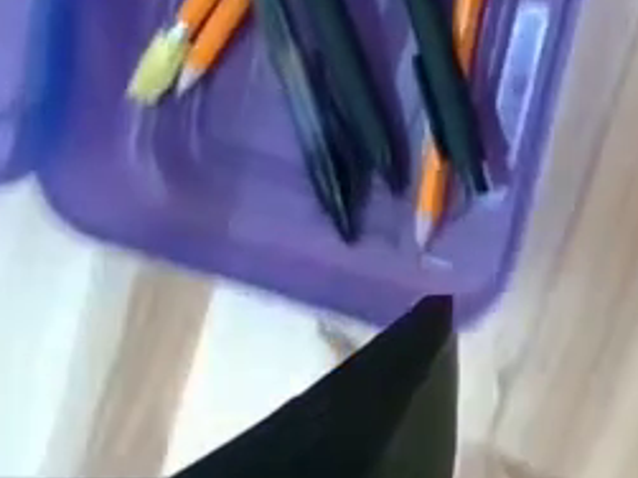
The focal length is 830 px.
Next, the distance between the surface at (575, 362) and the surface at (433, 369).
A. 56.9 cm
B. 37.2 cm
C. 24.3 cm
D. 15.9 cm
D. 15.9 cm

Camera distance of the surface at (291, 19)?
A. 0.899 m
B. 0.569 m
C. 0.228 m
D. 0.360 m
C. 0.228 m

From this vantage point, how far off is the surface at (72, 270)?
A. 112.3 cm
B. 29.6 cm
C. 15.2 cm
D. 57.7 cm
B. 29.6 cm

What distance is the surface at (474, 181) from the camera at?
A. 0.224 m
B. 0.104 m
A. 0.224 m

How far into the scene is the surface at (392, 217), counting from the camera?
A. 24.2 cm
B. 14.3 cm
A. 24.2 cm

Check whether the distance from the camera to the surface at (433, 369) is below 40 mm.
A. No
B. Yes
A. No

